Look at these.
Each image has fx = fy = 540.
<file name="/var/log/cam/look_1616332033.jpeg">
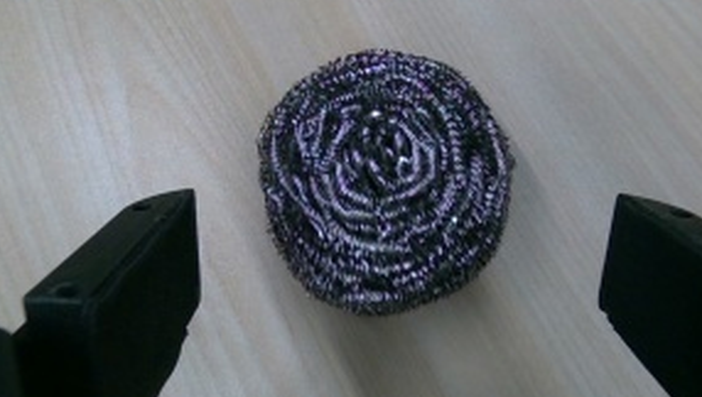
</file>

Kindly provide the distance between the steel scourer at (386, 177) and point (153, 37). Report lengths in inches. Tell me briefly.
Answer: They're about 3.7 in apart.
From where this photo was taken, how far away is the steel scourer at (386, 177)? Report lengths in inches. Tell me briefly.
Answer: The camera is 4.4 in from the steel scourer at (386, 177).
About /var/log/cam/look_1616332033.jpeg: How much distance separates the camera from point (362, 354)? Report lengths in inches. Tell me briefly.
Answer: Roughly 5.7 in from the viewpoint.
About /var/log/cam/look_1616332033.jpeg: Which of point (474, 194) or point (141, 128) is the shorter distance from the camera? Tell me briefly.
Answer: point (474, 194)
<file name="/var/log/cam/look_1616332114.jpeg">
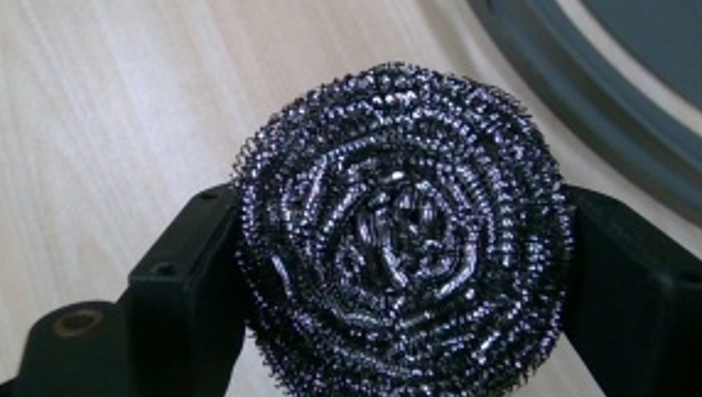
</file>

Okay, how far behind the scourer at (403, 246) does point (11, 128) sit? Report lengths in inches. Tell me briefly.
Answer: Something like 5.2 in.
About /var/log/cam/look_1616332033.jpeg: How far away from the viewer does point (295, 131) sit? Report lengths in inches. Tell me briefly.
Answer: That's 4.6 in.
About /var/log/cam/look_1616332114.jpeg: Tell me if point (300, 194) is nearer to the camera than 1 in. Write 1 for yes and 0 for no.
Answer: 0
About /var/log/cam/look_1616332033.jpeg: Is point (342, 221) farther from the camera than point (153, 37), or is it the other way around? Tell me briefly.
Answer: I think point (153, 37).
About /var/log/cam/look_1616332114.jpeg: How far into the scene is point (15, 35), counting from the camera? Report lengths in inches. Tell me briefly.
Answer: It's roughly 8.0 in from the lens.
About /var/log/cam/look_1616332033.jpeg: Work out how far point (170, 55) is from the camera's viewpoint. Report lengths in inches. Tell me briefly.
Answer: Point (170, 55) sits about 6.3 in away.
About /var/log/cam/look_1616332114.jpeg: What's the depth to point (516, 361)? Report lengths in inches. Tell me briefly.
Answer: Its depth is about 2.8 in.
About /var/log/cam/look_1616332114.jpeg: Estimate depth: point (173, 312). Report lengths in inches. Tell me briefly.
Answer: The depth is 2.5 in.
